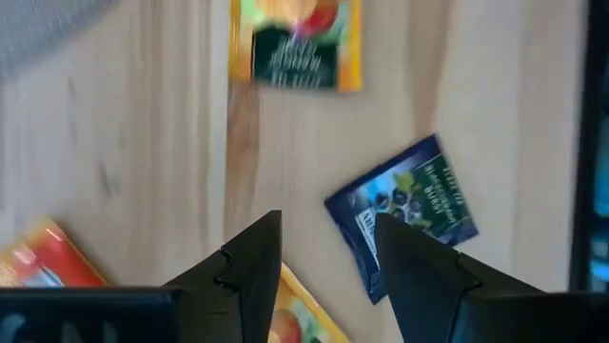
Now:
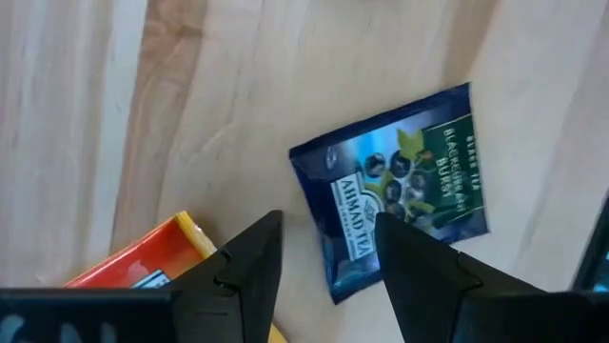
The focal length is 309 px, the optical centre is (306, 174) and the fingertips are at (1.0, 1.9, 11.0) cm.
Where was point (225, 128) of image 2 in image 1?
[281, 195]
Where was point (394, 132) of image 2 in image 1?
[391, 175]
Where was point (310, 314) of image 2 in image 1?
[359, 316]
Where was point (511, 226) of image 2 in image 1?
[497, 225]
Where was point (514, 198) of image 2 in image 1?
[494, 205]
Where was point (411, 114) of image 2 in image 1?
[400, 161]
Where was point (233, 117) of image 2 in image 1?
[285, 187]
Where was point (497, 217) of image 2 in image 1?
[482, 221]
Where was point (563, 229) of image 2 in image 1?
[543, 219]
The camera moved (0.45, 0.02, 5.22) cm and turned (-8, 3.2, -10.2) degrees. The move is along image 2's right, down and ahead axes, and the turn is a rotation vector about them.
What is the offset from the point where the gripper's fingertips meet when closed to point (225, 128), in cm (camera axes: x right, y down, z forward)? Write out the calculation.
Same point in image 1: (281, 195)
Lens distortion: small
Without the rotation = (281, 195) rotated by (8, -3.2, 10.2) degrees = (264, 146)
Parallax in x = 264 - 225 = 39 px
Pixels from centre = 264 - 306 = -42 px
Depth = (focal length × move right - pixels from centre × move ahead) / parallax = (309 × 0.45 - (-42) × 5.22) / 39 = (139.05 - (-219.24)) / 39 = 358.29 / 39 = 9.2 cm
Right of the camera = (x - centre x) × depth / focal length = (225 - 306) × 9.2 / 309 = -2.4 cm
Down from the camera = (y - centre y) × depth / focal length = (128 - 174) × 9.2 / 309 = -1.4 cm
Offset = (right, down, depth) - fingertips = (-2.4, -1.4, 9.2) - (1.0, 1.9, 11.0) = (-3.4, -3.3, -1.8) cm
Between the fingers? no
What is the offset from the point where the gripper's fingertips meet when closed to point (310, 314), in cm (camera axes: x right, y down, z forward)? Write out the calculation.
Same point in image 1: (359, 316)
Lens distortion: small
Without the rotation = (359, 316) rotated by (8, -3.2, 10.2) degrees = (318, 271)
Parallax in y = 271 - 314 = -43 px
Pixels from centre = 271 - 174 = 97 px
Depth = (focal length × move down - pixels from centre × move ahead) / parallax = (309 × 0.02 - 97 × 5.22) / (-43) = (6.18 - 506.34) / (-43) = -500.16 / (-43) = 11.6 cm
Right of the camera = (x - centre x) × depth / focal length = (310 - 306) × 11.6 / 309 = 0.2 cm
Down from the camera = (y - centre y) × depth / focal length = (314 - 174) × 11.6 / 309 = 5.3 cm
Offset = (right, down, depth) - fingertips = (0.2, 5.3, 11.6) - (1.0, 1.9, 11.0) = (-0.8, 3.4, 0.6) cm
Between the fingers? no
